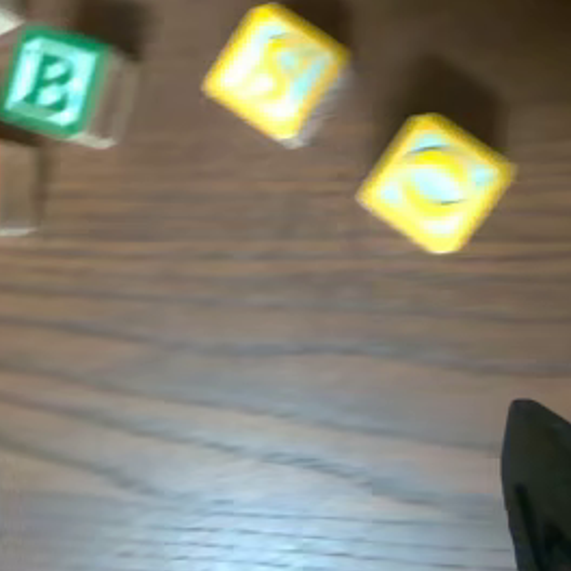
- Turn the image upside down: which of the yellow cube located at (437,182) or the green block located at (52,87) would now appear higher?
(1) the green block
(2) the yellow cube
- 2
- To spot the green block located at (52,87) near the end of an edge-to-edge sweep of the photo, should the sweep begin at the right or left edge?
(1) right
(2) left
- 1
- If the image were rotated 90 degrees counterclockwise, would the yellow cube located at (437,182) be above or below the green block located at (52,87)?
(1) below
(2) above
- 2
